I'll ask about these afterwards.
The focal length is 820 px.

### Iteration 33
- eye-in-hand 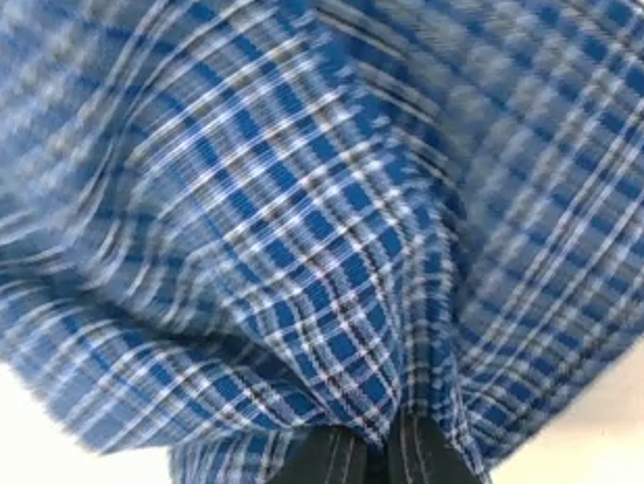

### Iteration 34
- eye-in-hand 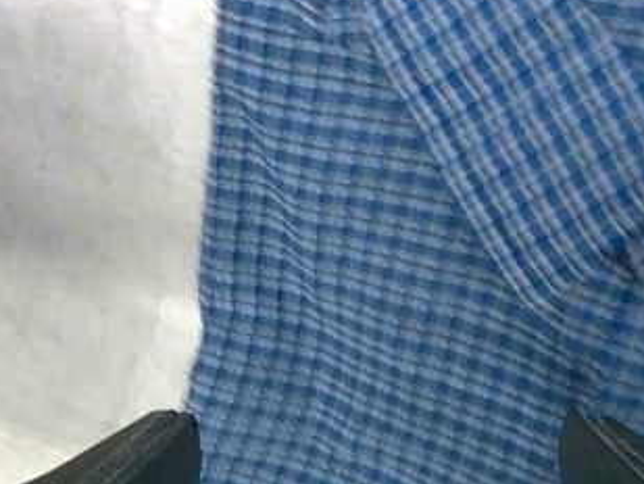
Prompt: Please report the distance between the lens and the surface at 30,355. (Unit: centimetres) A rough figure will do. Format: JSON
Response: {"result_cm": 30}

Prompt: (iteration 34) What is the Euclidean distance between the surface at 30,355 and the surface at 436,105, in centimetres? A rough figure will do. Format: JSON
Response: {"result_cm": 18}

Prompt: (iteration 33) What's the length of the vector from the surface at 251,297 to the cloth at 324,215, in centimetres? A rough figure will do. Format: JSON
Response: {"result_cm": 2}

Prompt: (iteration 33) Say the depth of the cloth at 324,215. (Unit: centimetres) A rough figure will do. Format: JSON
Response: {"result_cm": 14}

